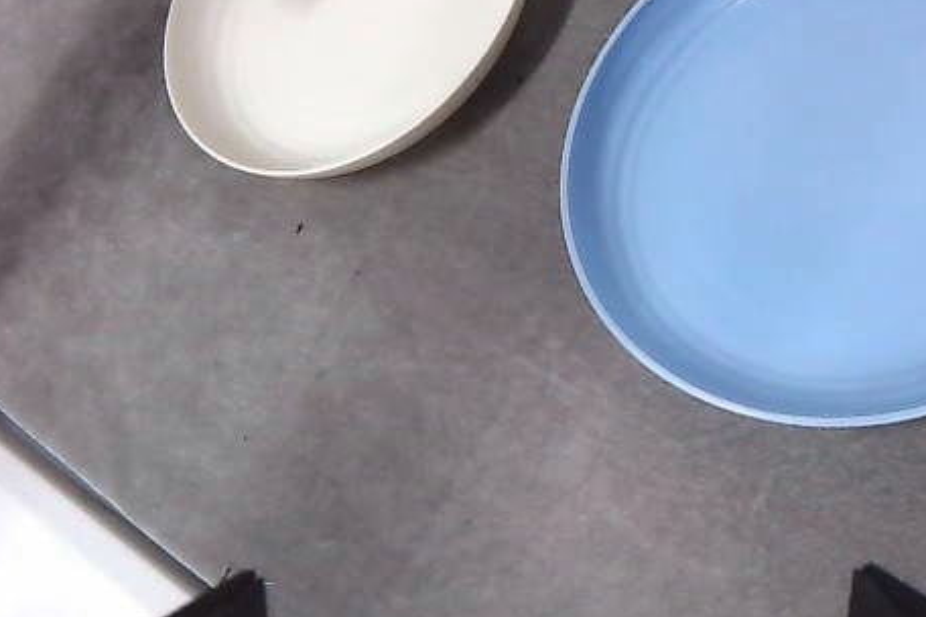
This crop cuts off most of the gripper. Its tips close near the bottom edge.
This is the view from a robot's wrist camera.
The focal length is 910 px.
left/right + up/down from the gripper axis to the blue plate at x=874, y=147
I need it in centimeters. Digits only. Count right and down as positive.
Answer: 11.3, -3.0
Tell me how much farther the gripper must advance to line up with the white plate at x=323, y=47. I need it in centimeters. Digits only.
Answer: 36.7
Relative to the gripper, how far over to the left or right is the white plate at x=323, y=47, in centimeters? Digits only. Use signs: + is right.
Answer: -11.3
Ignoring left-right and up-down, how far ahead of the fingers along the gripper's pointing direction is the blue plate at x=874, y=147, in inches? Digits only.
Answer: 9.2
